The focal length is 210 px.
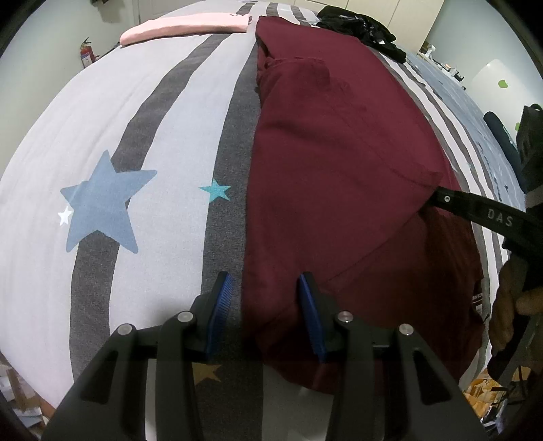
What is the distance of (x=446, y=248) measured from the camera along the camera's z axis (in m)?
0.130

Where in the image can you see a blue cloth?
(475, 112)

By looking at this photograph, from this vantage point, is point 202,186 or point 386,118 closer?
point 202,186

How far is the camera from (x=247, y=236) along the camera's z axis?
0.134 m

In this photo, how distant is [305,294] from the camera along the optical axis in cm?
9.9

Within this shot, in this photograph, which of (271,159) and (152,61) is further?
(152,61)

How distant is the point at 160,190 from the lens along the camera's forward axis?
0.476 ft

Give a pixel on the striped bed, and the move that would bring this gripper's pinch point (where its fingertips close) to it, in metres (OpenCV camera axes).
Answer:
[163,142], offset (-0.094, -0.108, 0.033)

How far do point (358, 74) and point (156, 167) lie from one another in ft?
1.083

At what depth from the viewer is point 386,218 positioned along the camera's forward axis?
140mm

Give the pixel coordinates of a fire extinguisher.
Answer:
[86,54]

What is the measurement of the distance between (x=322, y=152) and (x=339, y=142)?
2.1 centimetres

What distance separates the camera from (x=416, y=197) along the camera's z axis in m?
0.148

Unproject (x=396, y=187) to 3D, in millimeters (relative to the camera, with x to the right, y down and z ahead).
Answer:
(109, -30, 151)

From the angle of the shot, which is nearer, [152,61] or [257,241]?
[257,241]

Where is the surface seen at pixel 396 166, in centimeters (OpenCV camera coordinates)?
(11.9, -5.3, 16.0)

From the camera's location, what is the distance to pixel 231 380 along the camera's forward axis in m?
0.101

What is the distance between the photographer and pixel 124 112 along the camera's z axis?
0.178 meters

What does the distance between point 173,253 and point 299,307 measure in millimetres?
87

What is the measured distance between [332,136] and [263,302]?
0.140 m

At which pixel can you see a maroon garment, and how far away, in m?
(339, 163), 0.155 m

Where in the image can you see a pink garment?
[183,26]
